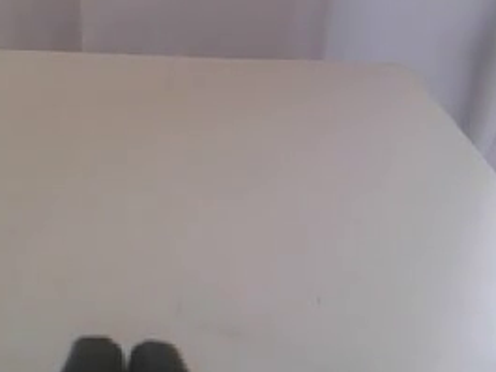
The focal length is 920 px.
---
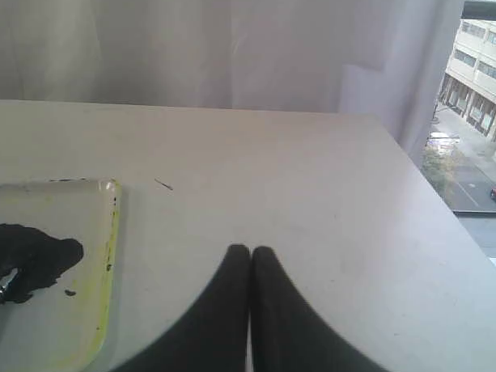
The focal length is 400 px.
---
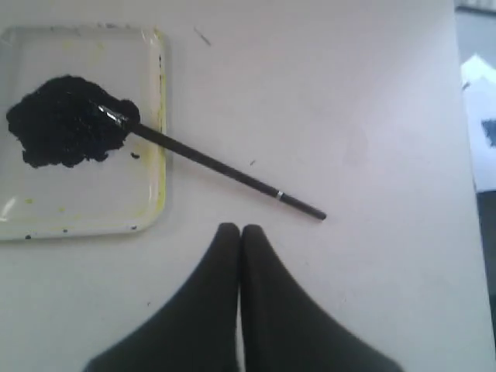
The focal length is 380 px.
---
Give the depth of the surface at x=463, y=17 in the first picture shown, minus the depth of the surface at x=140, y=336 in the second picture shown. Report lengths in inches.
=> 17.3 in
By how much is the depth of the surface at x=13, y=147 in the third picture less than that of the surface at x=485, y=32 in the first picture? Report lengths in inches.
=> 13.9 in
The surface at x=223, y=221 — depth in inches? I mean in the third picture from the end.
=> 20.7 in
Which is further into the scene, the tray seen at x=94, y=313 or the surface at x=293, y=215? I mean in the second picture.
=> The surface at x=293, y=215
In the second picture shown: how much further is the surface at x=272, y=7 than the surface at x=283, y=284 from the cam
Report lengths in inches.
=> 22.0 in
